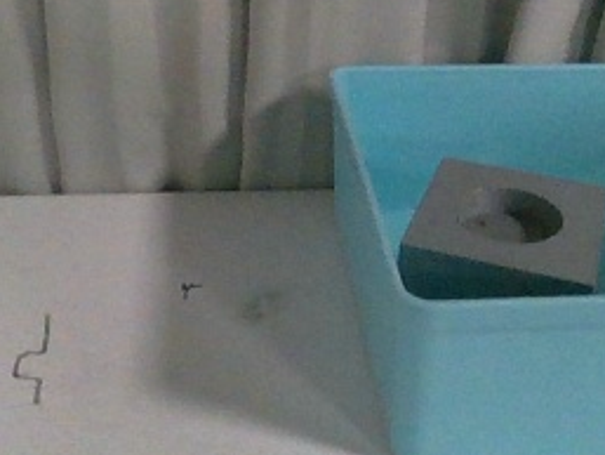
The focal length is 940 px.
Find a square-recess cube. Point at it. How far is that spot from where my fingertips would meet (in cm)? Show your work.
Where the fingertips would meet: pixel (341, 400), depth: about 10.2 cm
Square-recess cube: pixel (497, 234), depth: about 46.6 cm
Forward = object depth - fingertip depth = 46.6 - 10.2 = 36.4 cm
Right of the fingertips: about 11.0 cm
Down from the fingertips: about -0.5 cm
Distance = sqrt(forward^2 + right^2 + down^2) = sqrt(36.4^2 + 11.0^2 + (-0.5)^2) = 38.0 cm
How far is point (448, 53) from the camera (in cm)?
60.3
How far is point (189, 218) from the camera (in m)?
0.615
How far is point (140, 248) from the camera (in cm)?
58.5
